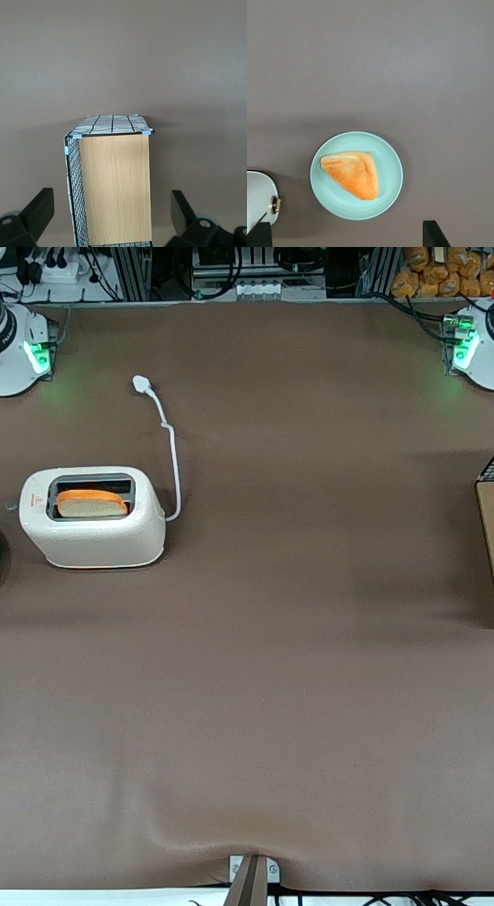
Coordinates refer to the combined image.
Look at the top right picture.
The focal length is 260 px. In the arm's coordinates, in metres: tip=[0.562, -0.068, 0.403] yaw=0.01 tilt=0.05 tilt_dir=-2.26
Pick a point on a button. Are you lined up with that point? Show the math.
Button: pixel (274, 204)
Going straight down, the gripper lands at: (367, 125)
Offset right in the image ≈ -0.202 m
Offset up in the image ≈ -0.162 m
Image right, in the arm's axes = (cos(yaw), sin(yaw)) = (cos(0.01), sin(0.01)) = (1.000, 0.010)
Image up, in the arm's axes = (-sin(yaw), cos(yaw)) = (-0.010, 1.000)
Move = offset right · image right + offset up · image up = -0.202 · (1.000, 0.010) + (-0.162) · (-0.010, 1.000) = (-0.200, -0.164) m
Target = tip + move = (0.562, -0.068) + (-0.200, -0.164) = (0.362, -0.232) m
Length of the move = √((-0.200)² + (-0.164)²) = 0.259 m
Lined up (within 0.02 m)? 0.259 ≥ 0.02, so no
